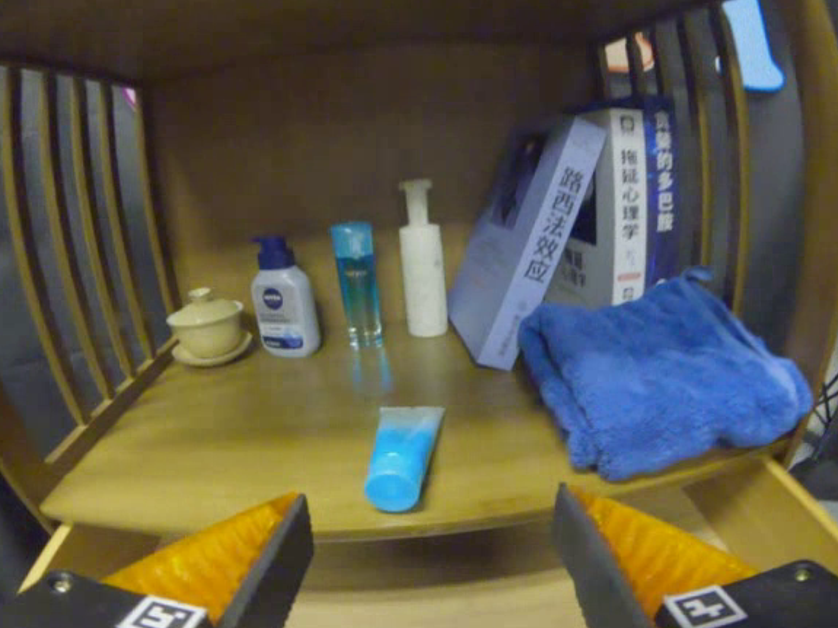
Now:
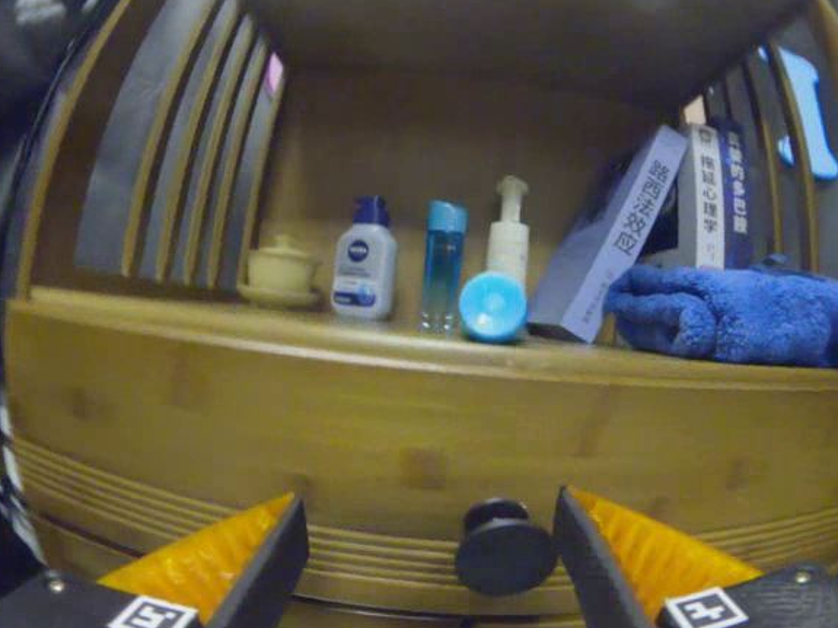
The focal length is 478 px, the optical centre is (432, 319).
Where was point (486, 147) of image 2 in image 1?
[379, 129]
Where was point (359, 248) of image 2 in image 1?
[272, 296]
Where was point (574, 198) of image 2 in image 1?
[484, 177]
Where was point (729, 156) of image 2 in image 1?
[655, 144]
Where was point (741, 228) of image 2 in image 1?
[665, 225]
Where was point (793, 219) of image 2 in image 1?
[725, 233]
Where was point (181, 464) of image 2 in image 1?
hidden
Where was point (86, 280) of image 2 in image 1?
[67, 461]
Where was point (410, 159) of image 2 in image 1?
[299, 162]
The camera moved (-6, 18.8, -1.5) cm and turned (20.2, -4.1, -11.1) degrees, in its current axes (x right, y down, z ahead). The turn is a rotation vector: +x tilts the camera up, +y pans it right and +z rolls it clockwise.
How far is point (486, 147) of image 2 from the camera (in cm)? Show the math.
Same point in image 1: (379, 129)
Lens distortion: too large to triangulate
Depth: about 56.1 cm
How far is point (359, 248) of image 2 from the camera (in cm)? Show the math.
Same point in image 1: (272, 296)
Lens distortion: too large to triangulate
Depth: about 47.2 cm
